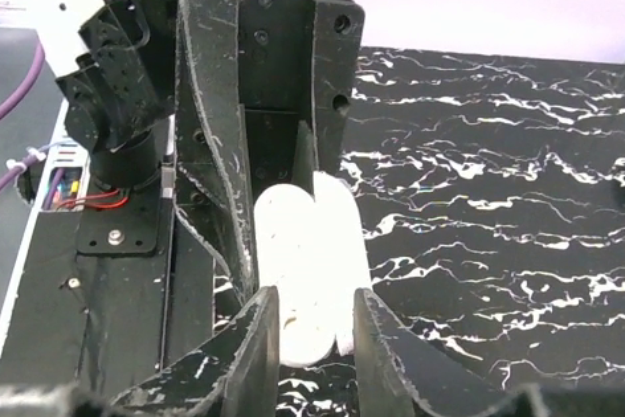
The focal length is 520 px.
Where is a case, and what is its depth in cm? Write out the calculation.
Position in the image: (301, 257)
Opposite edges: (301, 188), (325, 357)
Apparent size = sqrt((325 - 301)^2 + (357 - 188)^2) = 171 px
Real size: about 6.2 cm
Depth = focal length * real size / apparent size = 520 * 6.2 / 171 = 18.9 cm
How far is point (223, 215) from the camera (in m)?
0.212
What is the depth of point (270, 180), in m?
0.249
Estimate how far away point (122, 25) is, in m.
0.322
